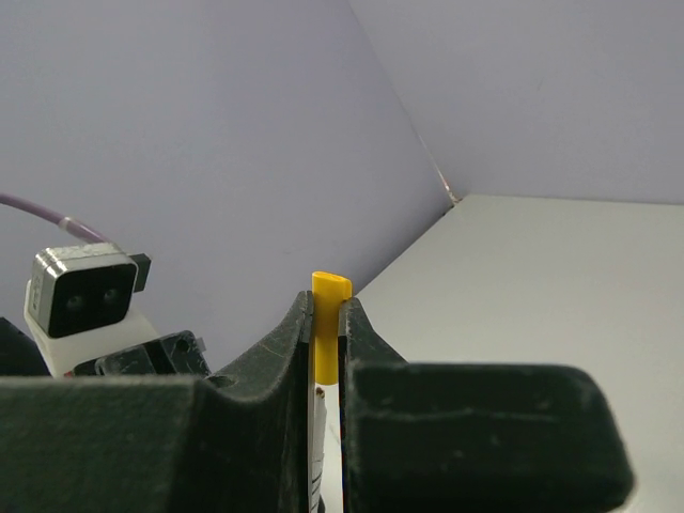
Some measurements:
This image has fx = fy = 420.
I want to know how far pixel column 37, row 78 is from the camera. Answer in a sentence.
Its depth is about 59.5 cm.
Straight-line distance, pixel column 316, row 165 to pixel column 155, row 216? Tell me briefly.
Estimated: 30.8 cm.
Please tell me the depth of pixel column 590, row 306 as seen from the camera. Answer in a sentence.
It's roughly 52.3 cm from the lens.
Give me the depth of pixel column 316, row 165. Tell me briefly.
82.0 cm or so.
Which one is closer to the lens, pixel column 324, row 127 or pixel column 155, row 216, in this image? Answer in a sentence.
Pretty sure it's pixel column 155, row 216.
